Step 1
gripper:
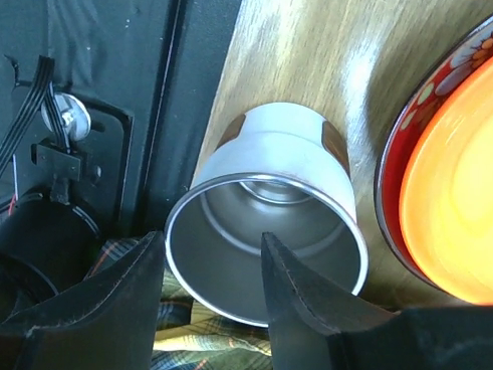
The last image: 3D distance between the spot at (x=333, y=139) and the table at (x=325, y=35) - 1.9 inches
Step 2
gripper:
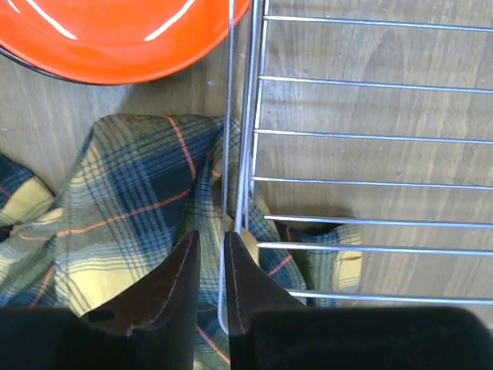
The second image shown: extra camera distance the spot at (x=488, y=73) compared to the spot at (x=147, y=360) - 7.2 inches
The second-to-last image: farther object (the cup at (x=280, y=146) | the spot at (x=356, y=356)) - the cup at (x=280, y=146)
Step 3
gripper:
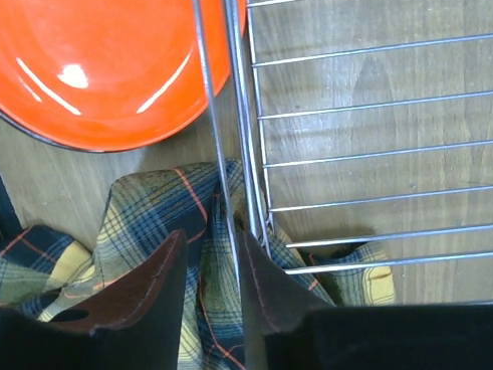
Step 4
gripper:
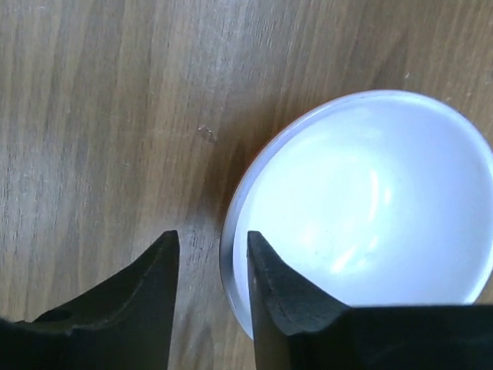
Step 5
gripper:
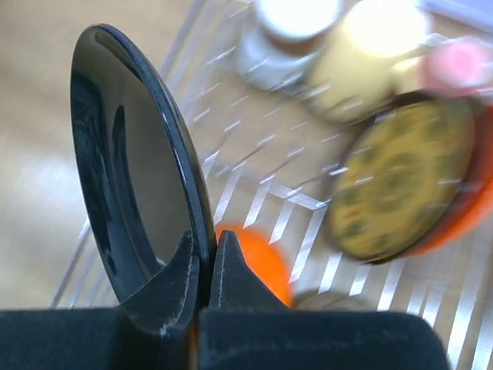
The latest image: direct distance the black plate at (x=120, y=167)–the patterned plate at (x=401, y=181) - 8.9 inches
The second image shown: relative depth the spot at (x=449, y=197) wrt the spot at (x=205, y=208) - 3.2 inches
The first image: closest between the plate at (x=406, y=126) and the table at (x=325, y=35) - the plate
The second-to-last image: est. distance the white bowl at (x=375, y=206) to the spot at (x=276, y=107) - 2.7 inches
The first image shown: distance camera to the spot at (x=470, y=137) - 6.2 inches
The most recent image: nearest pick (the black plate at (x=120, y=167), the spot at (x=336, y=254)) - the black plate at (x=120, y=167)
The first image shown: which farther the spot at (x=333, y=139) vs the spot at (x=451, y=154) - the spot at (x=333, y=139)
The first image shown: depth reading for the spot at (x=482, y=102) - 5.8 inches
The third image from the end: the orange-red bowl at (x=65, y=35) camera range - 8.2 inches
